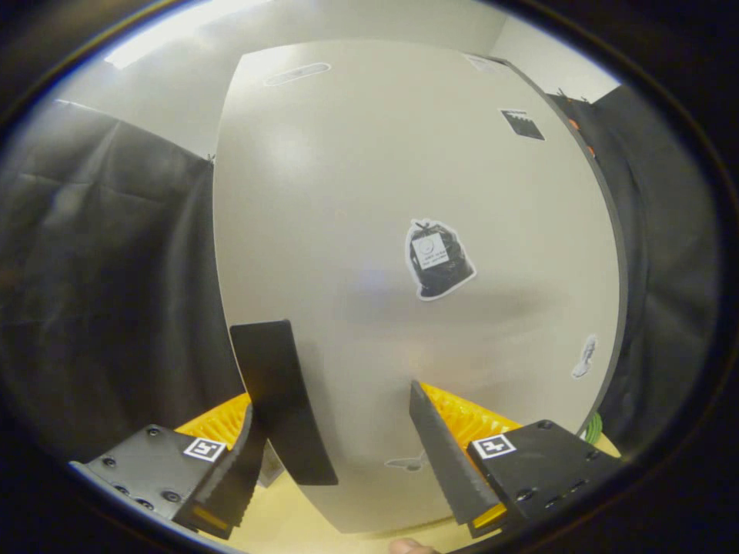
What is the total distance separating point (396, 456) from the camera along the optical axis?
14.8 cm

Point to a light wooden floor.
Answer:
(285, 523)

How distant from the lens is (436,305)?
0.16m

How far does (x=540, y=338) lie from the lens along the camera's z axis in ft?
0.50

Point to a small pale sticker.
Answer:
(586, 357)

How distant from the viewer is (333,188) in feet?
0.54

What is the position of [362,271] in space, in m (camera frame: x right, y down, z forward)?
(-0.005, -0.004, 0.160)

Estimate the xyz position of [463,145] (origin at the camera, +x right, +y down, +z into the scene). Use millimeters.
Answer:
(78, -122, 168)

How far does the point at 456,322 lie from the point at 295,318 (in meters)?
0.10

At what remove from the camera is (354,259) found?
160 mm

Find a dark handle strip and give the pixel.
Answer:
(282, 400)

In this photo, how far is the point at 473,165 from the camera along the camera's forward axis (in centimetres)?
16.6

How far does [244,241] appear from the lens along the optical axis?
0.16 metres

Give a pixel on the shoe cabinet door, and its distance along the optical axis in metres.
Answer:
(393,231), 0.162 metres

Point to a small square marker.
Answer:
[522, 124]

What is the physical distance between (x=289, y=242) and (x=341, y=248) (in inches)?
1.40

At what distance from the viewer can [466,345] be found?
153mm

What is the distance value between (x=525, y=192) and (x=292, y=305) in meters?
0.20

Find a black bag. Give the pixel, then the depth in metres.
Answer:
(438,259), 0.159 metres

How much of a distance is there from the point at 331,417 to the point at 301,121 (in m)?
0.27
